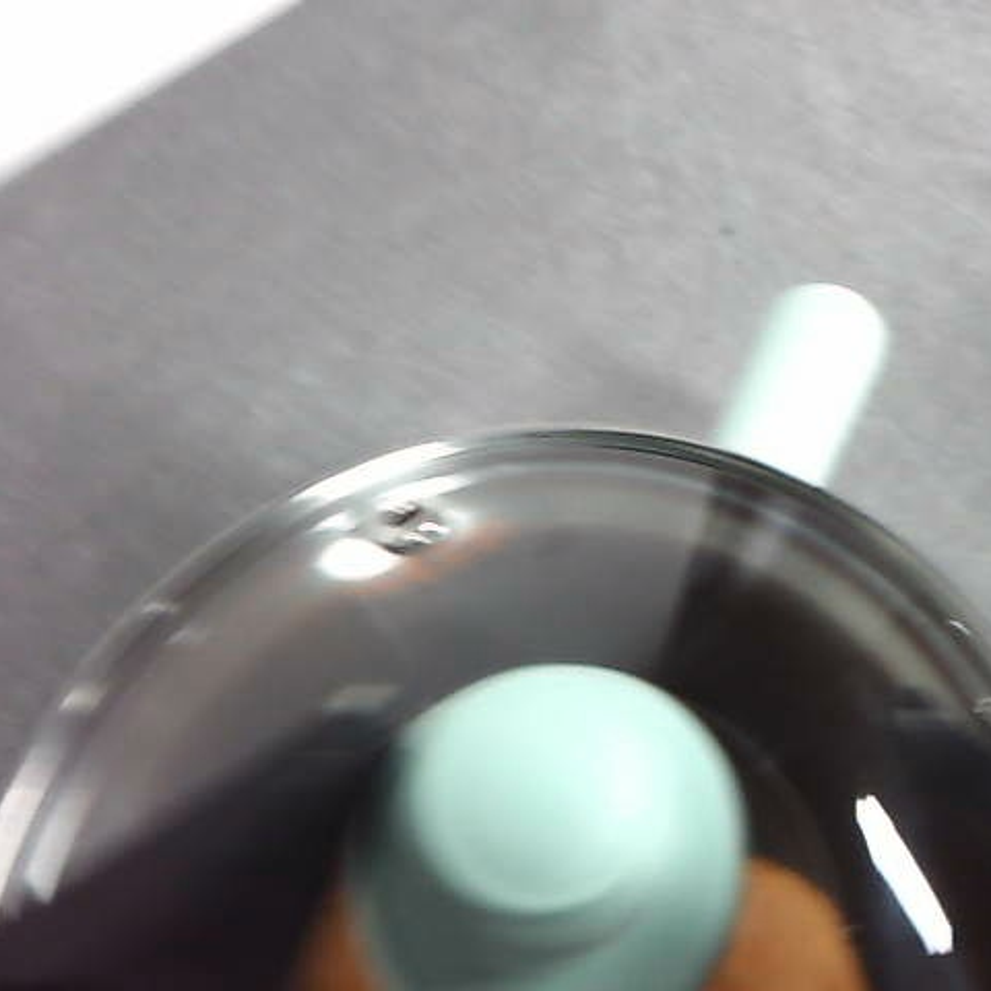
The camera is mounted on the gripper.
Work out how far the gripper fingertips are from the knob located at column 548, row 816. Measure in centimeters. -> 2.3
